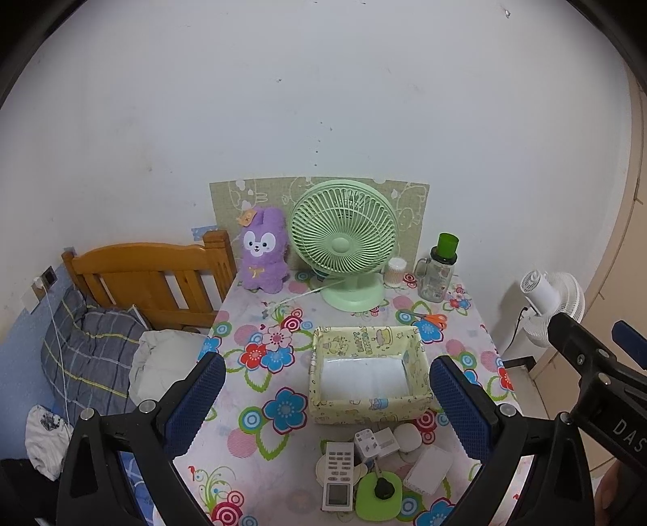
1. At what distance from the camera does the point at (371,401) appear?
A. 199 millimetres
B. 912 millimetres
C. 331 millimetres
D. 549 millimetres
C. 331 millimetres
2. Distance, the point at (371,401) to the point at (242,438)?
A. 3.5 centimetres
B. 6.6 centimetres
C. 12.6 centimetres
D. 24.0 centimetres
D. 24.0 centimetres
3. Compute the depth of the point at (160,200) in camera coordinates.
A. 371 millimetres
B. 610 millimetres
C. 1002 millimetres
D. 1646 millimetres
B. 610 millimetres
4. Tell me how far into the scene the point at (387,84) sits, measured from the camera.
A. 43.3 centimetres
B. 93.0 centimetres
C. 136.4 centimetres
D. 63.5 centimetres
A. 43.3 centimetres
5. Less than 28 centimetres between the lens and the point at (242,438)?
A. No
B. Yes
A. No
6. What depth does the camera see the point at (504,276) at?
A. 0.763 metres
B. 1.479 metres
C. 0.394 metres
A. 0.763 metres
